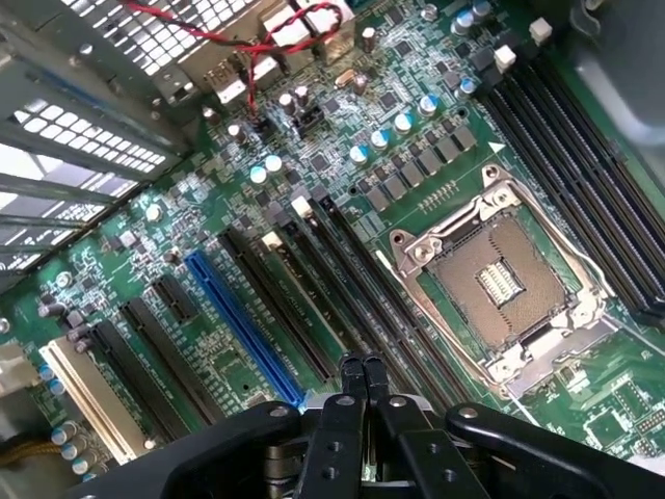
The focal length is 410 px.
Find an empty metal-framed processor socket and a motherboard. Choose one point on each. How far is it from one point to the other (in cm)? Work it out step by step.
Empty metal-framed processor socket: at (498, 283), depth: about 20.3 cm
Motherboard: at (343, 166), depth: about 20.5 cm
Offset in the image plane: about 9.6 cm
Depth offset = 20.5 - 20.3 = 0.2 cm
Distance = sqrt(offset in the image plane^2 + depth offset^2) = sqrt(9.6^2 + 0.2^2) = 9.6 cm
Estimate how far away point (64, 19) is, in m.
0.12
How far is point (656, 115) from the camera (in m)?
0.18
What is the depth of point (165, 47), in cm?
15.9
